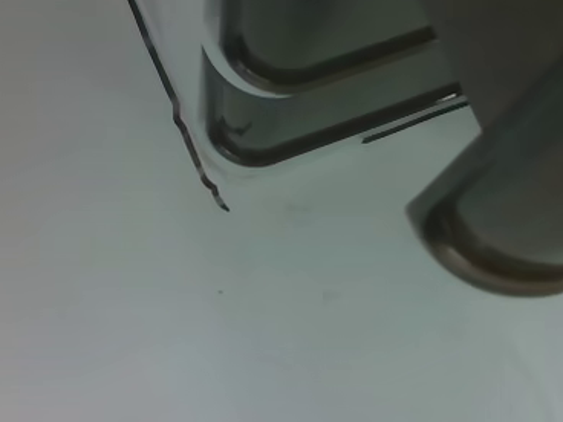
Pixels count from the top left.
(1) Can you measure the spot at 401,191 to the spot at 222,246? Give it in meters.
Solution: 0.069 m.
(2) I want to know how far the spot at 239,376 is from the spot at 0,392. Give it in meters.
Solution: 0.088 m.
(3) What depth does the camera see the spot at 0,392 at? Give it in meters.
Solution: 0.346 m.
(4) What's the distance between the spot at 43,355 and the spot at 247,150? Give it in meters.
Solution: 0.109 m.
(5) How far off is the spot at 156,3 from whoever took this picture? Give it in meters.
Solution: 0.297 m.
